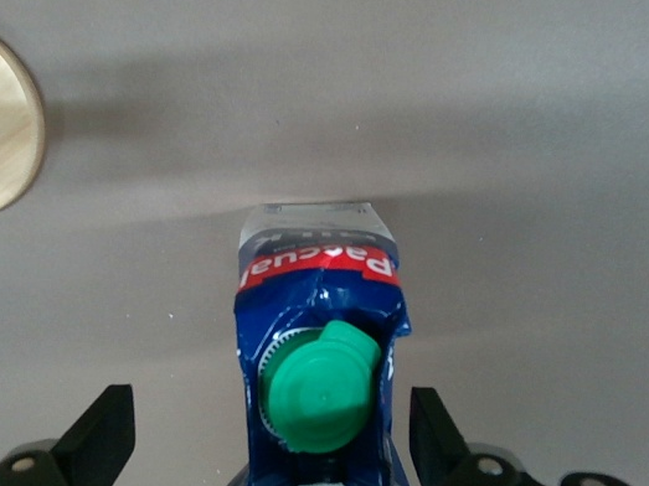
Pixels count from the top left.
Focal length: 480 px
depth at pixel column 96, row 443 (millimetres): 123
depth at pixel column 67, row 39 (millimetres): 279
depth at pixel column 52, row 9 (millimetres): 274
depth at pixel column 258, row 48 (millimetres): 286
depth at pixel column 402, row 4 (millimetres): 283
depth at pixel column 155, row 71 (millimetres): 286
